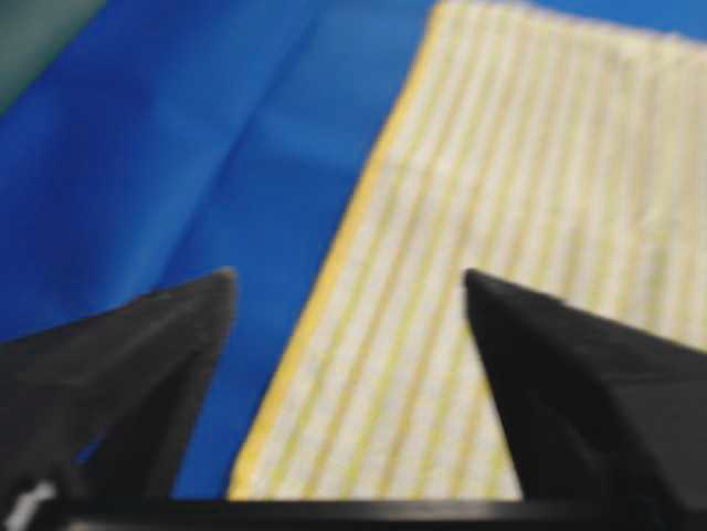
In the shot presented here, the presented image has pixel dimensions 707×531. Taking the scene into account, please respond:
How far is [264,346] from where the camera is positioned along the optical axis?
0.31m

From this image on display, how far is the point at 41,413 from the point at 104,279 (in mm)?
238

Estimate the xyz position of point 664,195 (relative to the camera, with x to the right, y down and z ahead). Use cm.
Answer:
(16.8, -3.4, 36.5)

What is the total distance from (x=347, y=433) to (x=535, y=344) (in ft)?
0.60

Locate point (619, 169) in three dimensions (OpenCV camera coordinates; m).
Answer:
(0.149, -0.049, 0.376)

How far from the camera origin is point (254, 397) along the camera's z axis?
29.8 centimetres

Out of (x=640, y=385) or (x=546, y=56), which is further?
(x=546, y=56)

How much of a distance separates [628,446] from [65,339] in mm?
81

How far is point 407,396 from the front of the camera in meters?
0.30

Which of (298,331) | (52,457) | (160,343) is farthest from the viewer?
(298,331)

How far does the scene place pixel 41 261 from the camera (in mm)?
322

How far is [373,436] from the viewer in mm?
290

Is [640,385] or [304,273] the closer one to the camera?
[640,385]

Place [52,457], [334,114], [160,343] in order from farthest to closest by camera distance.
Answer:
[334,114]
[160,343]
[52,457]

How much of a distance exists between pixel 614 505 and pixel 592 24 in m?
0.42

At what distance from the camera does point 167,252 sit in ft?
1.10

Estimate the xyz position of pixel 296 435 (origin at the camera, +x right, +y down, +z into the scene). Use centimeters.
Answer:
(-1.8, 7.2, 28.9)

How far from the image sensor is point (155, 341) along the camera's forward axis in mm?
115

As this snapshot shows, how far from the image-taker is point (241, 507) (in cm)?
9.2

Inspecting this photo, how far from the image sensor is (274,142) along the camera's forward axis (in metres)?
0.38

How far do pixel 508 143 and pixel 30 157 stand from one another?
253 millimetres

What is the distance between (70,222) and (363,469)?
7.06 inches
